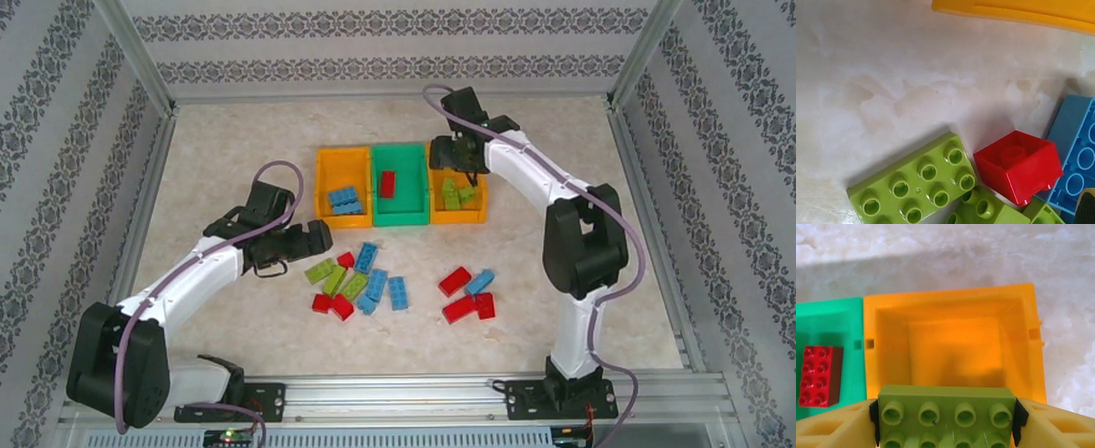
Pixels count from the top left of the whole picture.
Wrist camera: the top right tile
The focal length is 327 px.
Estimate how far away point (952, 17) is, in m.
0.18
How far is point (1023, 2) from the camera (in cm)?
14.7
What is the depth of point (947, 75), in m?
0.18
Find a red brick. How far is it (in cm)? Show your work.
Position in the image: (1019, 166)
Edge pixels: (988, 186), (1055, 147)
Apparent size = sqrt((1055 - 988)**2 + (186 - 147)**2) = 78 px
Actual size ~ 4.1 cm
Distance = focal length * actual size / apparent size = 327 * 4.1 / 78 = 17.2 cm
